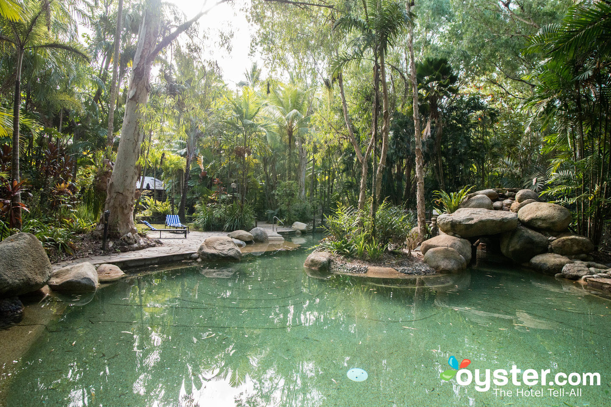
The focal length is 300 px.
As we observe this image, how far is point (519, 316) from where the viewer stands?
4.57 meters

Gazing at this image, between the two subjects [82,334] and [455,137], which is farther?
[455,137]

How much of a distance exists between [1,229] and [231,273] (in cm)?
425

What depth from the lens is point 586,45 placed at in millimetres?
6145

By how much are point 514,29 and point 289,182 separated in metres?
13.1

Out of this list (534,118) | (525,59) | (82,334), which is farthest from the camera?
(525,59)

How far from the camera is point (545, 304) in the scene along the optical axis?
16.9 feet

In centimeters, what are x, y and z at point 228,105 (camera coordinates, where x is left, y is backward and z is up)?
(399, -1578, 506)

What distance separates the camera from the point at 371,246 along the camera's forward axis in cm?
767

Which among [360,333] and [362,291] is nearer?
[360,333]

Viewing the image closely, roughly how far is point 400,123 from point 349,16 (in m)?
7.91

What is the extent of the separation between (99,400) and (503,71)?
58.1ft

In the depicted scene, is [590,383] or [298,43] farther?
[298,43]

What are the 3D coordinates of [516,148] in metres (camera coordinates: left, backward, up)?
(-11.26, -16.30, 2.96)

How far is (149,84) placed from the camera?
8.62m

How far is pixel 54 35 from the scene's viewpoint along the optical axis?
844cm

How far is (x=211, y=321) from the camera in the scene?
4.15 meters

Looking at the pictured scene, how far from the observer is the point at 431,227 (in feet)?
33.6

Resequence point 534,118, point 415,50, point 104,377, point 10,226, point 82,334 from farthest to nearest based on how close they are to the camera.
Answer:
point 415,50 > point 534,118 > point 10,226 > point 82,334 > point 104,377

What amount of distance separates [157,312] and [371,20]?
7.48 metres

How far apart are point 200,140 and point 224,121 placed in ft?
10.6

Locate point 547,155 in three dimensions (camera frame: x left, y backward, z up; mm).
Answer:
(-12537, -15766, 2468)

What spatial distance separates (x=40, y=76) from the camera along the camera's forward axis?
10.0 metres
